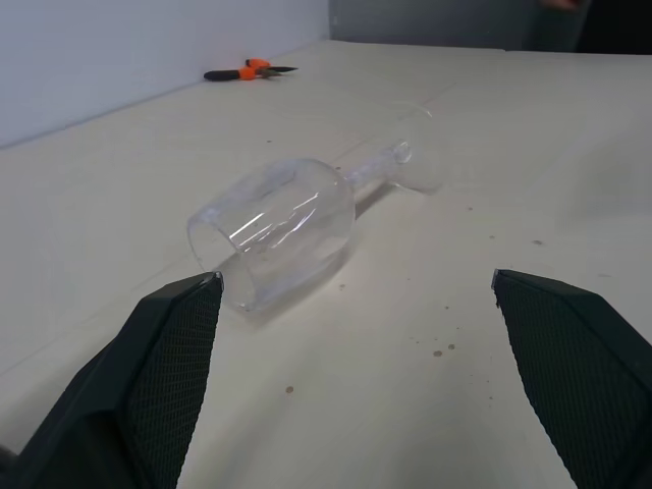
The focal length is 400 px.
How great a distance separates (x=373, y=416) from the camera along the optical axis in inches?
6.33

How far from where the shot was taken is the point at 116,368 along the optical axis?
0.203 feet

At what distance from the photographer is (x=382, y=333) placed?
0.20 metres

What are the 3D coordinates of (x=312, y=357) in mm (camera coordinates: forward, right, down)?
(190, -5, 52)

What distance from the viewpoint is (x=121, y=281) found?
0.25m

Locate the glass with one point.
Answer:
(273, 231)

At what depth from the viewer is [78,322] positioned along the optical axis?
0.22m

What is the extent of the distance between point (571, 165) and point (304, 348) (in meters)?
0.27

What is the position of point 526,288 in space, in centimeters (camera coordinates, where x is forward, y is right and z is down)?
(8.7, 4.4, 0.9)

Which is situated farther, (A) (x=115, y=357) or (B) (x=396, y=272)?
(B) (x=396, y=272)

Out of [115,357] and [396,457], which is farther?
[396,457]

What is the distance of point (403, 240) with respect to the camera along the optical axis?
0.26m

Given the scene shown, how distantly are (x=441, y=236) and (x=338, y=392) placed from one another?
0.13 m

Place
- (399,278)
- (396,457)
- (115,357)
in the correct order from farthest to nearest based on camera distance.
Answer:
(399,278) > (396,457) > (115,357)

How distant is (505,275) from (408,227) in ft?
0.57

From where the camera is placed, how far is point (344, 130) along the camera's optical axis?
0.43 m

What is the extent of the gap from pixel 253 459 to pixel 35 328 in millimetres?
157

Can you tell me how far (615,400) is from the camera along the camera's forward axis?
0.205ft
